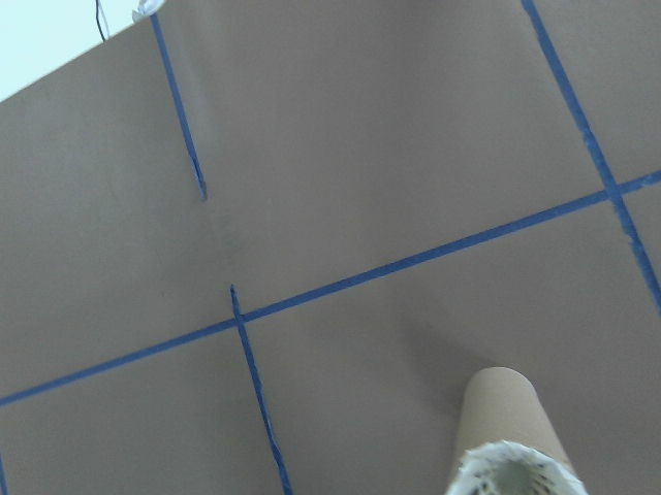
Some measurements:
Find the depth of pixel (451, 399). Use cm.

about 43.8 cm

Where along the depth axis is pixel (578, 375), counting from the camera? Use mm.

about 410 mm

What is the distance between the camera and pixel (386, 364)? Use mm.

about 457 mm

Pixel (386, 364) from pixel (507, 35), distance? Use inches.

about 12.8 in

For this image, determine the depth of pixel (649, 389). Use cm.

about 39.3 cm

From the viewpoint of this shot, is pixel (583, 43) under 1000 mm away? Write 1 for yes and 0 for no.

1

